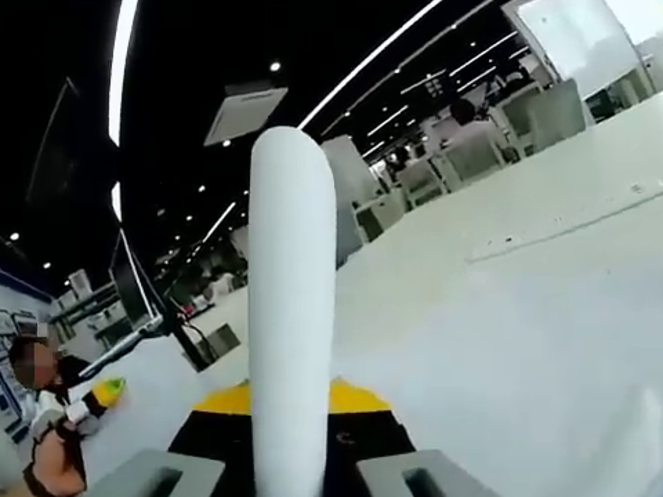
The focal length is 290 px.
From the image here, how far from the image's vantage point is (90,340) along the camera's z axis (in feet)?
10.59

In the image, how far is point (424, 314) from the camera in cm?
30.2

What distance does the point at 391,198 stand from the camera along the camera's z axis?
362.2 cm

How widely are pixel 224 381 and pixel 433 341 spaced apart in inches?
13.26

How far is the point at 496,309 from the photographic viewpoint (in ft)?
0.73

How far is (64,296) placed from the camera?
3.06m

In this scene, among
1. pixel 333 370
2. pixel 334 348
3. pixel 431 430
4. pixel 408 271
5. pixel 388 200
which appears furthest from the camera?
pixel 388 200

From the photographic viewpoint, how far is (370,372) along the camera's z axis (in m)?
0.25

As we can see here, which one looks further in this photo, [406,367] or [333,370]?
[333,370]

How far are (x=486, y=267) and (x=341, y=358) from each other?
20.0 cm

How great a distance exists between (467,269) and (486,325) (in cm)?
13.4

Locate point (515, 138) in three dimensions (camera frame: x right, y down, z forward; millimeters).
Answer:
(1411, -810, 1750)

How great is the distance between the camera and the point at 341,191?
6.96 meters

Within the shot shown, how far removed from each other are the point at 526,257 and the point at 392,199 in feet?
11.36

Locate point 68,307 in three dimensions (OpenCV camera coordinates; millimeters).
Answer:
(-4011, 914, 3043)

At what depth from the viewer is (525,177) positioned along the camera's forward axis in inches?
21.57

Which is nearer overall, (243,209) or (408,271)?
(408,271)

